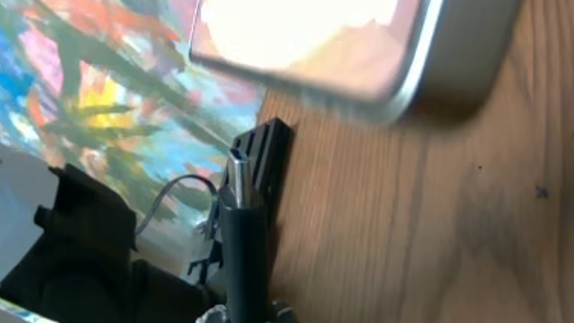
Input: Which is closest to the camera between pixel 32,19 and pixel 134,134?
Output: pixel 32,19
Input: Which lies at the greater depth: pixel 446,307 or pixel 55,28?
Output: pixel 55,28
Input: Let me know the depth of pixel 484,293.
Output: 25.3 cm
Input: Under 70 cm from the camera, pixel 334,218? Reply YES or NO.
Output: YES
Input: How far is it from pixel 32,19 over to pixel 322,273?
Output: 90.1 cm
